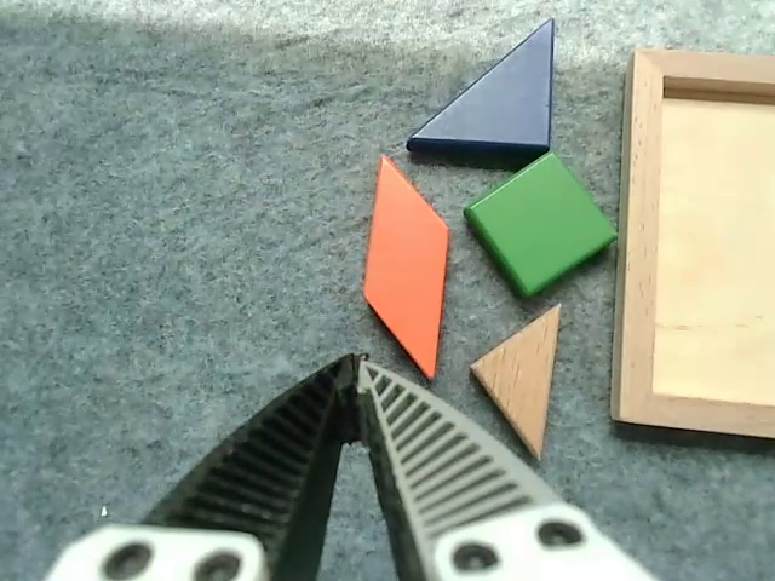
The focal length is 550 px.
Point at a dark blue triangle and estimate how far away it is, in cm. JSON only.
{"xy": [499, 120], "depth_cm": 18.1}
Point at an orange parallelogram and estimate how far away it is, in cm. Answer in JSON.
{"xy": [409, 236], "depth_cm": 17.5}
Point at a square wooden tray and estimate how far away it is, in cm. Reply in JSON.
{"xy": [695, 272], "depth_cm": 17.5}
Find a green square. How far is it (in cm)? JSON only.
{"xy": [539, 223], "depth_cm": 17.4}
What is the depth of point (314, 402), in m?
0.114
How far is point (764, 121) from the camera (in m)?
0.181
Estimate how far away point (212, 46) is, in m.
0.203
